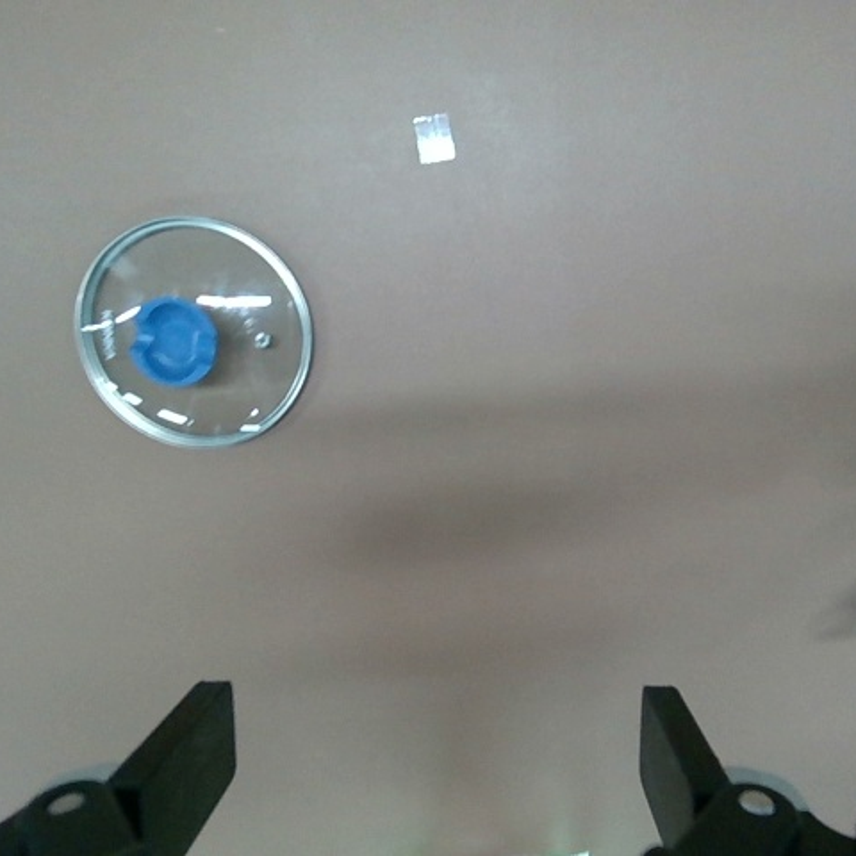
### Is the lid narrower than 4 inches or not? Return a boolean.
False

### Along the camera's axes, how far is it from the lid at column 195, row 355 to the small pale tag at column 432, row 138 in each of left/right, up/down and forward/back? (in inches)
Right: 6.6 inches, up: 6.2 inches, forward: 0.3 inches.

